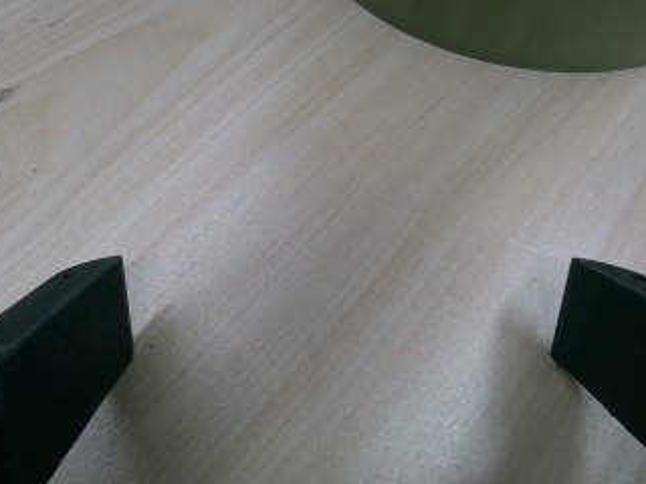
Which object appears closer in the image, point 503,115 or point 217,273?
point 217,273

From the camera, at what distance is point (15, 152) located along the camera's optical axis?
0.12m

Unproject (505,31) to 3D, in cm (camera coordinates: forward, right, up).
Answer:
(12.8, 5.3, 6.1)

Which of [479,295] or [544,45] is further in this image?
[544,45]

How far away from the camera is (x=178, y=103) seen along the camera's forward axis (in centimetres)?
12.7

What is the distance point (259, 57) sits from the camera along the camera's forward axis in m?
0.14

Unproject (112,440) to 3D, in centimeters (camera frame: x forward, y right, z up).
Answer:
(8.6, -4.3, -4.0)

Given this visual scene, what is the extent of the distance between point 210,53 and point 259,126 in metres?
0.04

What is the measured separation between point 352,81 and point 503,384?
93 millimetres

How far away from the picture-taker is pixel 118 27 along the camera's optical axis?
141 mm

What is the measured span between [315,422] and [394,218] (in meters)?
0.05

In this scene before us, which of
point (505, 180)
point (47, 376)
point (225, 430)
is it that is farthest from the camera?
point (505, 180)

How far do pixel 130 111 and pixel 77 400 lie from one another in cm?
8.9

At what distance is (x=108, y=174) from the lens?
4.51 inches

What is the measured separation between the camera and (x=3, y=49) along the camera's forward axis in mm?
135

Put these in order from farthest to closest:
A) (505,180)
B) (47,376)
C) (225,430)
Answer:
(505,180), (225,430), (47,376)

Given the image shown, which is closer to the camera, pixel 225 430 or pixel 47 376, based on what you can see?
pixel 47 376

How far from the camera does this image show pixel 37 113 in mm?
123

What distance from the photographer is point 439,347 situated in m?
0.10

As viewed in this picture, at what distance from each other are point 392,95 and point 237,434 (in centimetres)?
10.1

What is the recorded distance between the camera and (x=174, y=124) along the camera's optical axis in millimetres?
124

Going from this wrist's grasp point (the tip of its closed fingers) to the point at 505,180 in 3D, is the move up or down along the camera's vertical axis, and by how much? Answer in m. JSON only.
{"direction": "up", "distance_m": 0.023}

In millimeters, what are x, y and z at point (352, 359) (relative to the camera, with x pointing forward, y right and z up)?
(96, 6, -26)

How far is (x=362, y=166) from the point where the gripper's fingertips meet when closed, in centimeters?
2.8

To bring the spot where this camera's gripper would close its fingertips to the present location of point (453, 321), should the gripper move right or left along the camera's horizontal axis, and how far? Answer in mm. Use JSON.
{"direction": "right", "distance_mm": 25}

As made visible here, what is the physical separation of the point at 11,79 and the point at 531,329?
0.16 meters

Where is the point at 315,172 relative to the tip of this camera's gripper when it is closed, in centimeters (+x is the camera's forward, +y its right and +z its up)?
(0.5, -0.7, 2.5)
